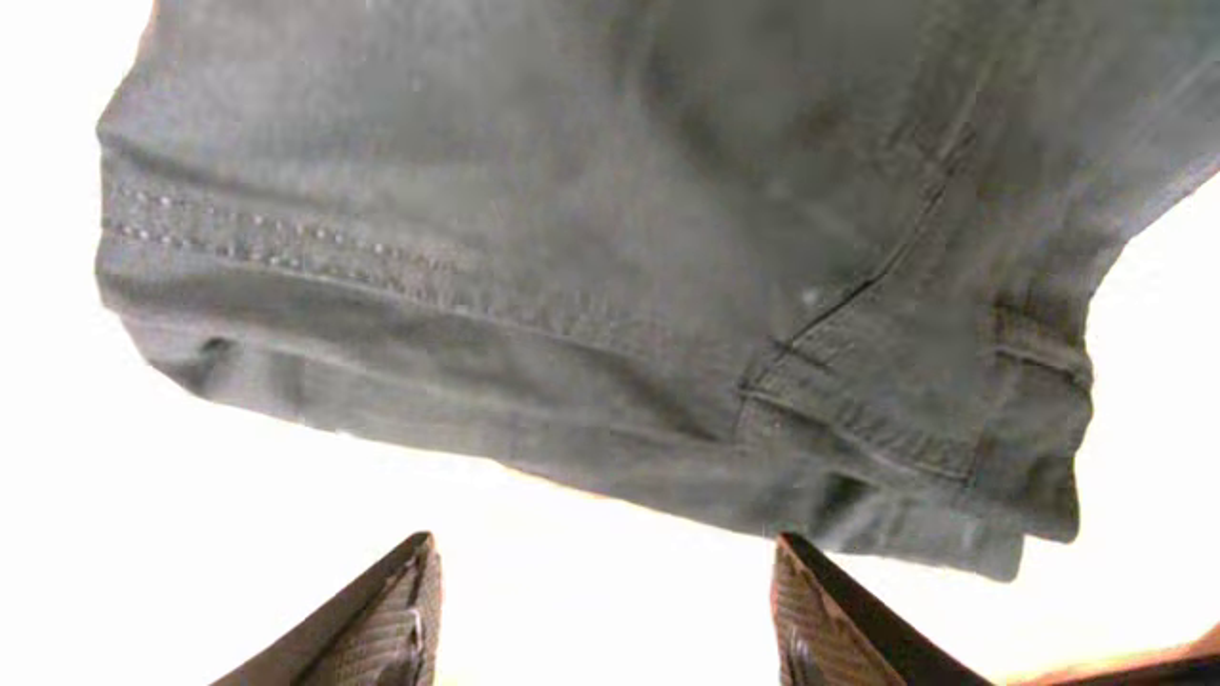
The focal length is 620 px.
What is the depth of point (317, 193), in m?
0.15
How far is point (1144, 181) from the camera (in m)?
0.20
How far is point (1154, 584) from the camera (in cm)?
34.2
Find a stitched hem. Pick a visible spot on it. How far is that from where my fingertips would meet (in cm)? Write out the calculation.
Where the fingertips would meet: pixel (605, 563), depth ≈ 9.5 cm
Stitched hem: pixel (288, 250), depth ≈ 15.0 cm
Forward = object depth - fingertip depth = 15.0 - 9.5 = 5.5 cm
Right of the fingertips ≈ -7.8 cm
Down from the fingertips ≈ -5.7 cm
Distance = √(forward² + right² + down²) = √(5.5² + (-7.8)² + (-5.7)²) = 11.1 cm
